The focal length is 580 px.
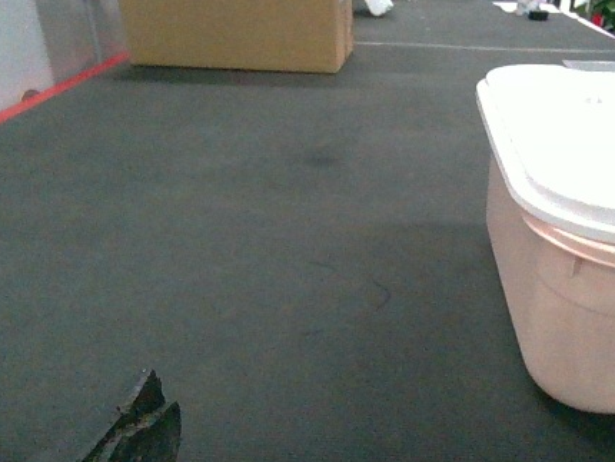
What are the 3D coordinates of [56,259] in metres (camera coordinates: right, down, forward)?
(-0.237, 0.028, 0.572)

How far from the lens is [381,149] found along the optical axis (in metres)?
0.819

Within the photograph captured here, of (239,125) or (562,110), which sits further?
(239,125)

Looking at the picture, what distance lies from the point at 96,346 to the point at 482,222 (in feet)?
1.298

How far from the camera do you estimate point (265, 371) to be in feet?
1.374

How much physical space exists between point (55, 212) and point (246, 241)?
0.751 feet

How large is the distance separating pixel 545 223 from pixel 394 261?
0.256m

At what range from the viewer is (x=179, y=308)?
49.3 centimetres

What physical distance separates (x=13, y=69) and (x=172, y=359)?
0.822m

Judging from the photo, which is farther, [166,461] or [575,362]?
[575,362]

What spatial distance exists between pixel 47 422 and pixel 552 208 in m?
0.342

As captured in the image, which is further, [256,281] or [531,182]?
[256,281]

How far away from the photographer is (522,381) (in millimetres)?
394

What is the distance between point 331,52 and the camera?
118.4 centimetres

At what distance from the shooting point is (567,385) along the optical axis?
341 mm

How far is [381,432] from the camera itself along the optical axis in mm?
363

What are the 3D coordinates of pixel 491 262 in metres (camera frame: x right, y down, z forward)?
(0.174, 0.030, 0.535)

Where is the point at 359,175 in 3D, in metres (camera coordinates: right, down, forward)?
(0.067, -0.071, 0.739)

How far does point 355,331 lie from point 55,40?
0.975 m

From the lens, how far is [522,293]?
0.386m

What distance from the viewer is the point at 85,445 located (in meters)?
0.079

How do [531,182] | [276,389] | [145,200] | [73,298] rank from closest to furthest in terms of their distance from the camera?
[531,182] → [276,389] → [73,298] → [145,200]

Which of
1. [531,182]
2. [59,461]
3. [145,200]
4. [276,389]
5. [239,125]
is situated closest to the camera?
[59,461]
